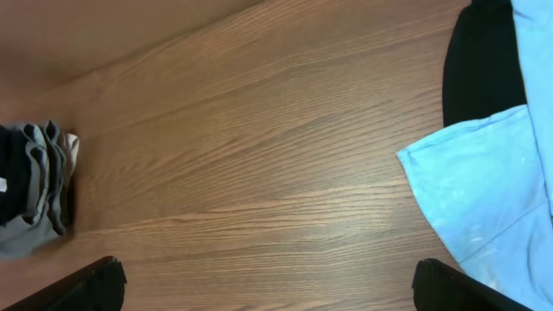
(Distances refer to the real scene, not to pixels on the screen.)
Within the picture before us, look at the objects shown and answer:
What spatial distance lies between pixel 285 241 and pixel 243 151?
17.3 centimetres

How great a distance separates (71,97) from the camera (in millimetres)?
741

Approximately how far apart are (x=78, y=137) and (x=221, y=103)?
37.8cm

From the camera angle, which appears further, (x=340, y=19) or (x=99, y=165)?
(x=99, y=165)

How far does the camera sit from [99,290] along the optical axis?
80 mm

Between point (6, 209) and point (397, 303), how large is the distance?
0.733m

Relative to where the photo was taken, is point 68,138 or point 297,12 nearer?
point 297,12

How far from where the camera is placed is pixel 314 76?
531mm

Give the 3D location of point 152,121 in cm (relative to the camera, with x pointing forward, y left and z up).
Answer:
(63.6, 25.8, 7.0)

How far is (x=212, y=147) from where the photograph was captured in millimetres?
575

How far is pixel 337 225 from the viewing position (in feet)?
1.549

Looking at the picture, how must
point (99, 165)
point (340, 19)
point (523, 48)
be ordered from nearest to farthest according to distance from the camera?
point (523, 48), point (340, 19), point (99, 165)

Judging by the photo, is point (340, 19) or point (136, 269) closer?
point (340, 19)

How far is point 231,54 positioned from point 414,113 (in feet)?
1.139

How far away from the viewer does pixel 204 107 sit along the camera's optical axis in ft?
1.961

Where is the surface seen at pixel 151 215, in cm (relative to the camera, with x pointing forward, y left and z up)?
(59.3, 24.4, -11.6)

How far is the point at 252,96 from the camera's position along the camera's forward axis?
56.5cm

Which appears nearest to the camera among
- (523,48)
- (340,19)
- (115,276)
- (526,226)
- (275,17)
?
(115,276)

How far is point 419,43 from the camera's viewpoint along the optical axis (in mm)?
481

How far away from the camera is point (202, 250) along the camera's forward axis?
542 millimetres

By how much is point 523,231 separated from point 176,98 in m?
0.601

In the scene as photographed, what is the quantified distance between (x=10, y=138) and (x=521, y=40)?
0.896m

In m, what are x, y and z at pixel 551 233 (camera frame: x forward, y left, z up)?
(0.375, -0.329, -0.093)
